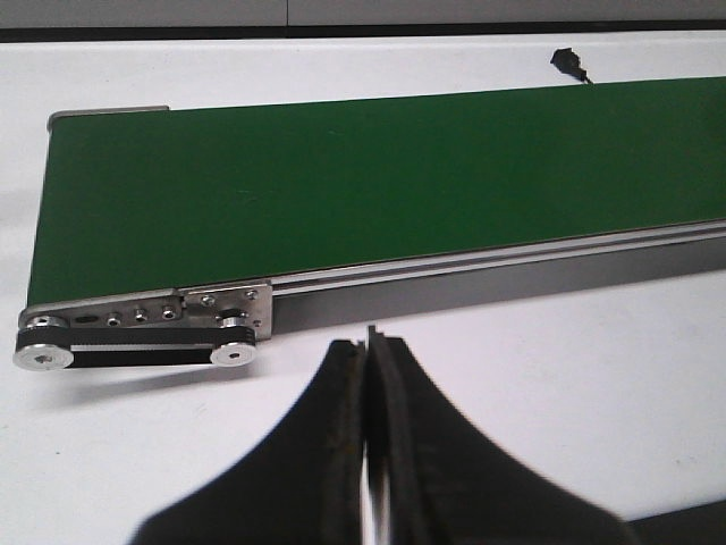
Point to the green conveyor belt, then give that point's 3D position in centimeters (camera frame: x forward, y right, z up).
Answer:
(374, 182), at (37.6, 0.7, 4.4)

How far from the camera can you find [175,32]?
55.8cm

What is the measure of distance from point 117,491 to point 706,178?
0.44m

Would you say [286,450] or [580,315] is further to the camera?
[580,315]

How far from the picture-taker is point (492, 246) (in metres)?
0.35

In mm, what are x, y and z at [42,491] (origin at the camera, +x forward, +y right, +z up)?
(307, -176, -134)

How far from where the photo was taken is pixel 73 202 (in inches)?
13.38

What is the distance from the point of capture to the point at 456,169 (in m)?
0.39

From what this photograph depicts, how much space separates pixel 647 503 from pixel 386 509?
325mm

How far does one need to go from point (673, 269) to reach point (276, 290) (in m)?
0.32

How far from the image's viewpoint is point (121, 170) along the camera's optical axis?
0.36 meters

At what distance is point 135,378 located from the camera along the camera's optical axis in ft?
1.15

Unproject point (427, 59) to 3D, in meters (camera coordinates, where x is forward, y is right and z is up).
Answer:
(0.582, 0.066, 0.196)

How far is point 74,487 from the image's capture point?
0.31 metres

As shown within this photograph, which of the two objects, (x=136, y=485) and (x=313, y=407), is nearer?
(x=313, y=407)

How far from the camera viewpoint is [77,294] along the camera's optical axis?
11.92 inches

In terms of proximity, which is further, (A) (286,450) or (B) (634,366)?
(B) (634,366)

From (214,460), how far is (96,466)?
0.07 metres
